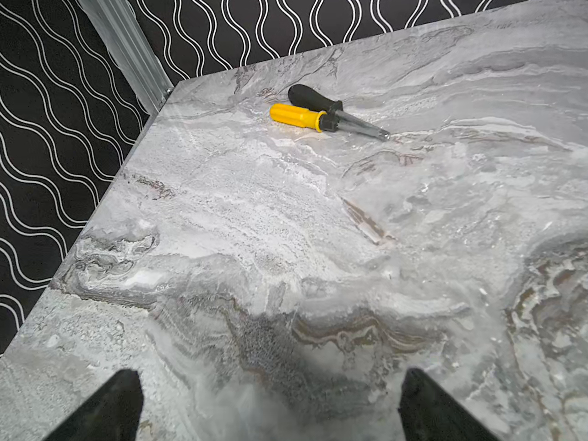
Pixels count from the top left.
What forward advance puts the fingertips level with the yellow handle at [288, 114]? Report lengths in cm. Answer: 27.3 centimeters
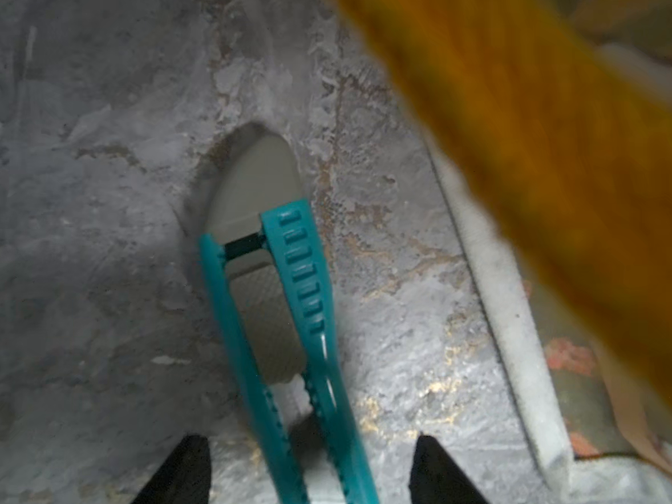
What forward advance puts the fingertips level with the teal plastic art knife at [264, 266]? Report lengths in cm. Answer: 2.6 centimeters
